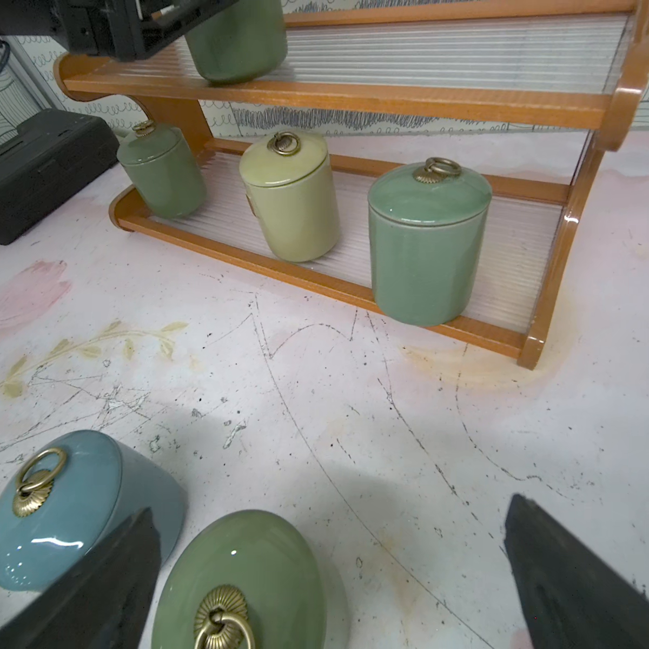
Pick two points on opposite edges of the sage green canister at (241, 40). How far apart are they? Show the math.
Physical size ≈ 7.2 cm
Opposite edges: (192, 58), (284, 25)
Size in pixels = √((284 - 192)² + (58 - 25)²) = 98 px
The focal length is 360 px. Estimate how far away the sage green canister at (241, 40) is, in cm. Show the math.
Depth = focal length × physical size / size in pixels = 360 × 7.2 / 98 = 26.4 cm
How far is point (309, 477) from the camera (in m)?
0.255
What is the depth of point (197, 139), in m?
0.519
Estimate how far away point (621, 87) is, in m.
0.158
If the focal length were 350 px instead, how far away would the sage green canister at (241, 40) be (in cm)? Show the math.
Depth = focal length × physical size / size in pixels = 350 × 7.2 / 98 = 25.7 cm
